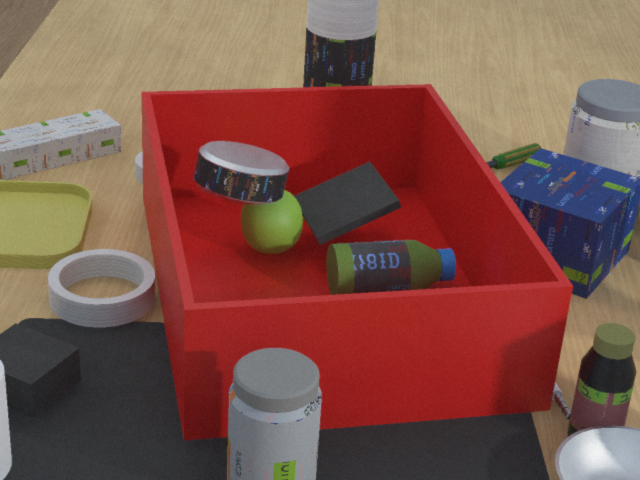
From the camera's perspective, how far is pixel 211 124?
1268 mm

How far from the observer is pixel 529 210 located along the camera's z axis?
1.177 m

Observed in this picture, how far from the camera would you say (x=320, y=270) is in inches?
46.90

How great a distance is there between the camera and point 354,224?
1172 millimetres

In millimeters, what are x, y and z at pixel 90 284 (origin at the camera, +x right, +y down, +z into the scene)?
(-212, 41, 1155)

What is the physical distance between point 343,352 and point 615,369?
0.677ft

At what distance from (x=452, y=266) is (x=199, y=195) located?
0.987 feet

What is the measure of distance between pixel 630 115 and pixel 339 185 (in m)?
0.296

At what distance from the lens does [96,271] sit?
116.1 centimetres

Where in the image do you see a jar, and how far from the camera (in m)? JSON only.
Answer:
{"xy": [274, 417], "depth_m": 0.851}

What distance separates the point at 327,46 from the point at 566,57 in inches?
20.78

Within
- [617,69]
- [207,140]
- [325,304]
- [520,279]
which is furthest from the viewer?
[617,69]

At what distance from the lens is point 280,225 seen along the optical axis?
1175 mm

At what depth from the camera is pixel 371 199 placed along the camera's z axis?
1.189 meters

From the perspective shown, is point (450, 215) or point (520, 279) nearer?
point (520, 279)

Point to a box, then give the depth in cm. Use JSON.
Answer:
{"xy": [577, 213], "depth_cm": 115.4}

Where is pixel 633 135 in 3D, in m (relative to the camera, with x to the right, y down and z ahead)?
(0.312, -0.104, 1.243)

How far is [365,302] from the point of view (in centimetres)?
93.4

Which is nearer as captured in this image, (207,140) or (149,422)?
(149,422)
